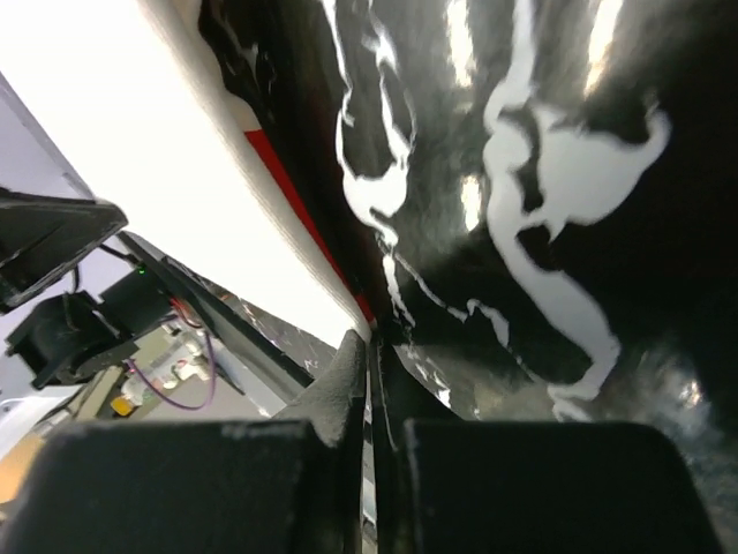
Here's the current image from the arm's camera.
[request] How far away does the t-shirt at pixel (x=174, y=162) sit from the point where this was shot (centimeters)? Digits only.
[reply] 14.0
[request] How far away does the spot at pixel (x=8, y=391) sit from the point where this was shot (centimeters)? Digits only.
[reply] 42.9
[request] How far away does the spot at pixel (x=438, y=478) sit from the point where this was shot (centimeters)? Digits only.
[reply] 3.2
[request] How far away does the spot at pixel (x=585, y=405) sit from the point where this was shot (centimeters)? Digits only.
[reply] 9.4
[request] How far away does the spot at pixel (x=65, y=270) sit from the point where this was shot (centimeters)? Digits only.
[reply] 29.2
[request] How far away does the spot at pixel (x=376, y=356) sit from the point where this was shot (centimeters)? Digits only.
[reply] 12.1
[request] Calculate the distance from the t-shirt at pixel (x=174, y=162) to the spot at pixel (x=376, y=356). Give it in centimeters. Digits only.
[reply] 8.7
